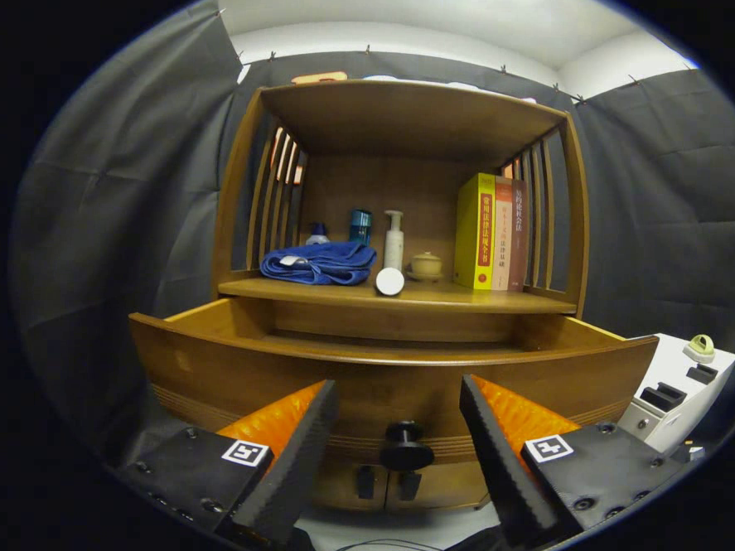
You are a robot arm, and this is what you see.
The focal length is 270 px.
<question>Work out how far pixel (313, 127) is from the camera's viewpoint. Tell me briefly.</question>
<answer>53.3 centimetres.</answer>
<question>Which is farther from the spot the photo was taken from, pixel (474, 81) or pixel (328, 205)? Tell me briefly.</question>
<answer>Looks like pixel (474, 81).</answer>
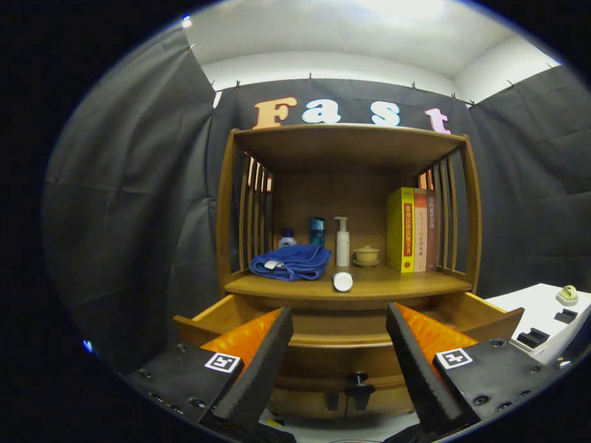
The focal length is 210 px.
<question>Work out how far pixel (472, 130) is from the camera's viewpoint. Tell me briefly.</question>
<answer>83.6 centimetres.</answer>
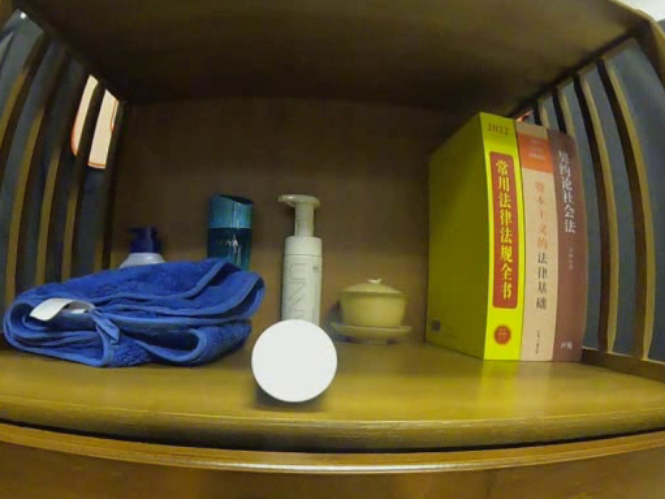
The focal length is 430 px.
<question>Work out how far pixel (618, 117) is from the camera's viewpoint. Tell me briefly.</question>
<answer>34.8 centimetres.</answer>
